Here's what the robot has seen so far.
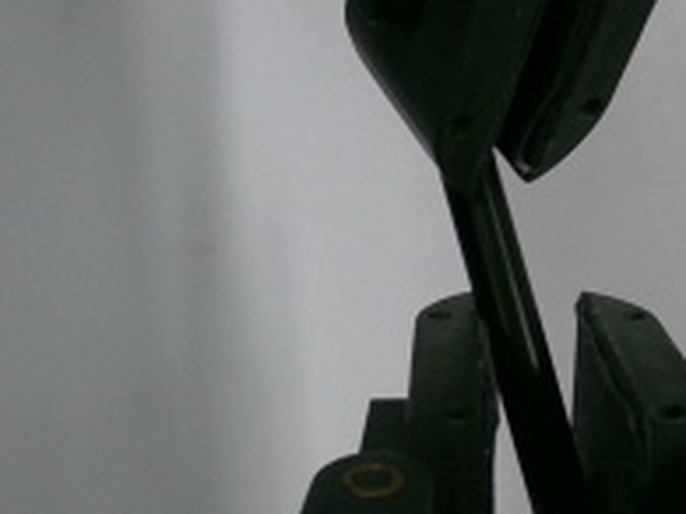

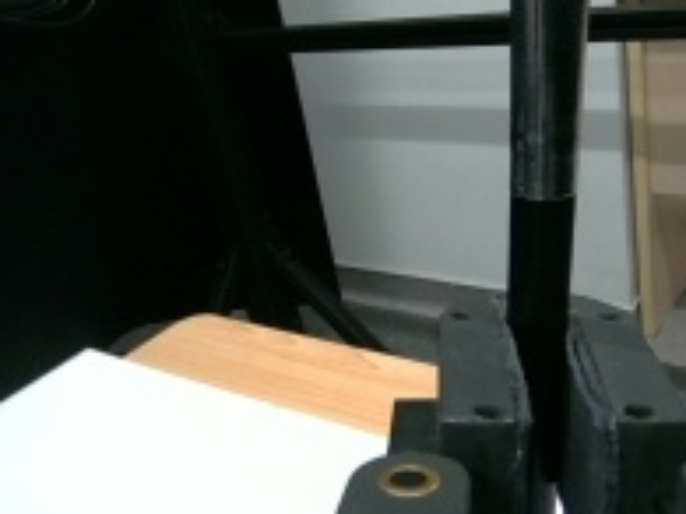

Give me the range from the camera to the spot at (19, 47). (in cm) 128.7 cm, roughly.
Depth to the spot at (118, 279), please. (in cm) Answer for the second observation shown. 144.7 cm from the camera.
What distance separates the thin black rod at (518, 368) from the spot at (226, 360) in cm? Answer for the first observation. approx 10.4 cm
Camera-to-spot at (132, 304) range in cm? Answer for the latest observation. Its depth is about 147.8 cm.
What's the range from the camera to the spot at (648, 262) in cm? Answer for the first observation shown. 21.5 cm or so.
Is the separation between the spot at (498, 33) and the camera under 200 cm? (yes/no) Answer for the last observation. yes
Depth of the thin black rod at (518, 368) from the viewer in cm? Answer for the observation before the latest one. I'd say 7.9 cm.
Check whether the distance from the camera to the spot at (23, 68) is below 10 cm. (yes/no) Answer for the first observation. no
